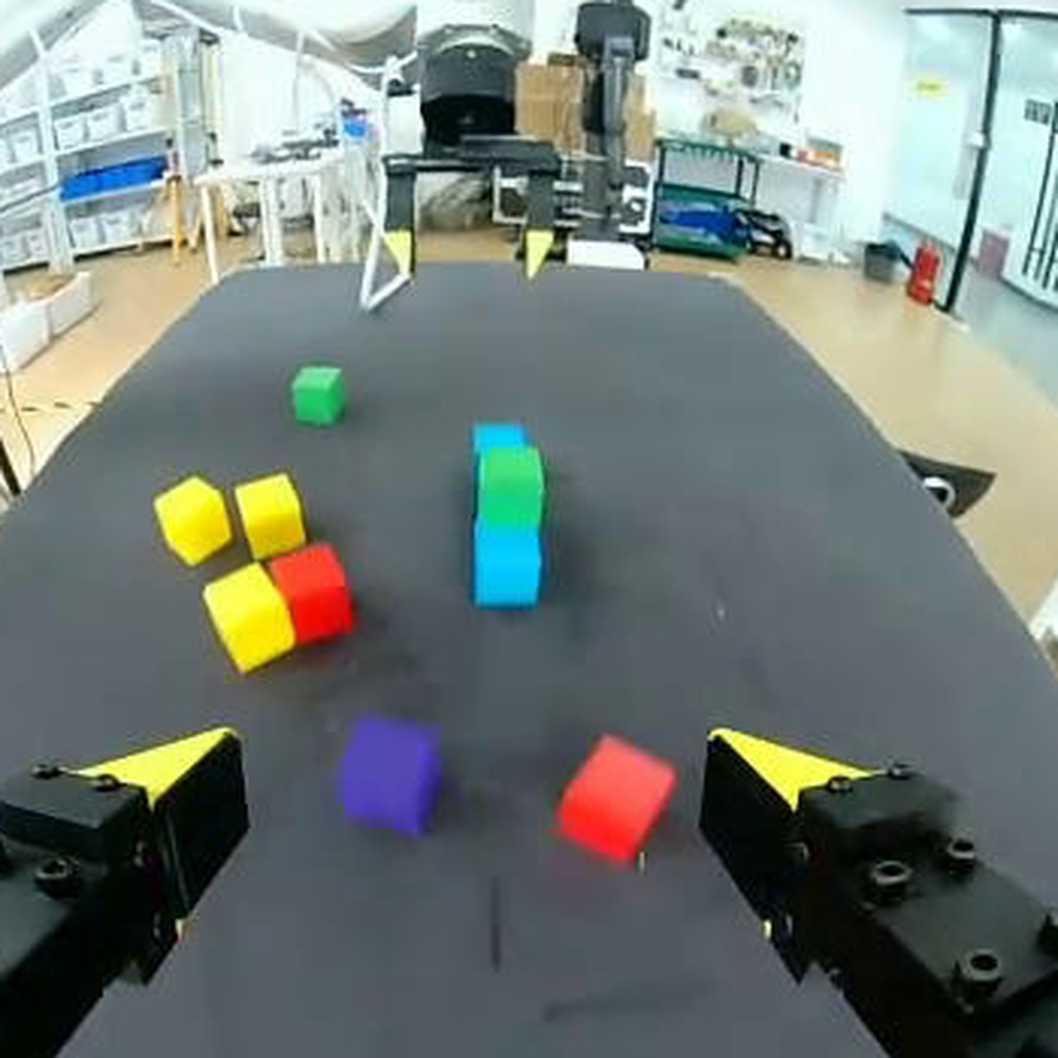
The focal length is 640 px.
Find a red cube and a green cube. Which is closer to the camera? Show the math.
Red cube: pixel (621, 787), depth ≈ 20.3 cm
Green cube: pixel (509, 470), depth ≈ 30.7 cm
Compare the depths: 20.3 < 30.7
Answer: red cube
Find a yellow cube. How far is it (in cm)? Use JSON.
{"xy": [246, 606], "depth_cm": 26.6}
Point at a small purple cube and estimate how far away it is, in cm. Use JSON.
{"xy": [388, 772], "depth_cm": 20.6}
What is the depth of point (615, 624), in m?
0.300
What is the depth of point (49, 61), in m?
2.978
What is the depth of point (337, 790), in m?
0.228
